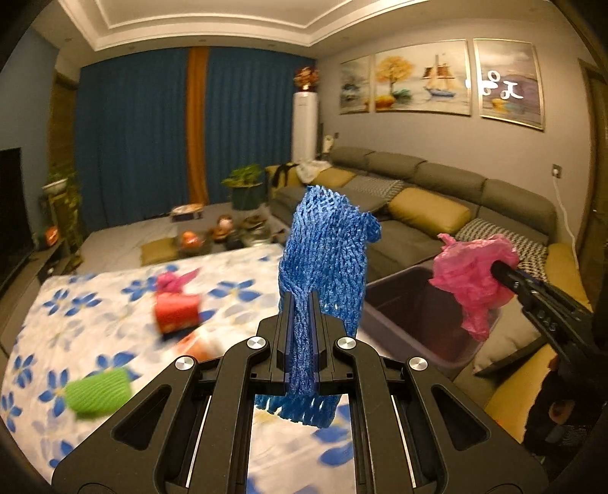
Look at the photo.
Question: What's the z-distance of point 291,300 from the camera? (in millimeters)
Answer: 115 mm.

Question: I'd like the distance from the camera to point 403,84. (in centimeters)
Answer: 185.5 cm.

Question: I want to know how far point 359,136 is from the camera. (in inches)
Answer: 104.7 in.

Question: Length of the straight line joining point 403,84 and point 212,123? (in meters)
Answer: 2.479 m.

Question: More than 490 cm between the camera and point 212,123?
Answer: No.

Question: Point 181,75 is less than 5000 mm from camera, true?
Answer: Yes.

